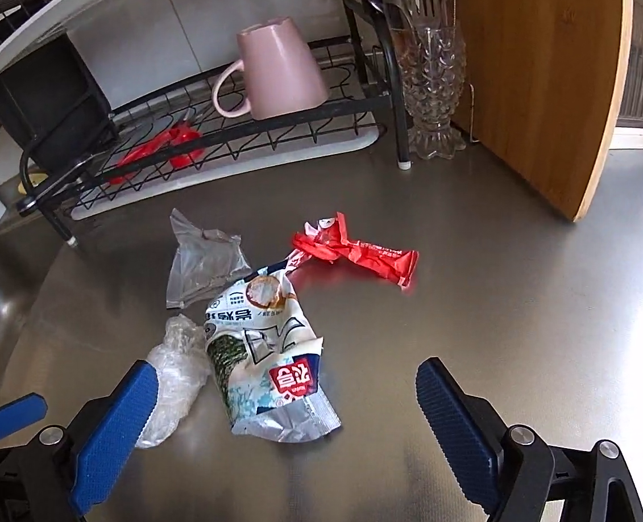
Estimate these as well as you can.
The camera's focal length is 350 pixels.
Of the surface at column 337, row 368 and the red wrapper at pixel column 355, row 255, the shallower in depth is the surface at column 337, row 368.
The z-distance from the camera to the steel countertop at pixel column 511, row 295 is 8.2 inches.
Straight-line distance, the red wrapper at pixel column 355, row 255 to the printed snack bag at pixel column 270, row 352: 3.8 inches.
Measured from the camera, the surface at column 517, row 360 is 7.1 inches away.
Checking the surface at column 464, row 474 against the printed snack bag at pixel column 270, row 352, the farther from the camera turns out to be the printed snack bag at pixel column 270, row 352.
In camera coordinates, the surface at column 544, row 282 has a depth of 8.2 inches.
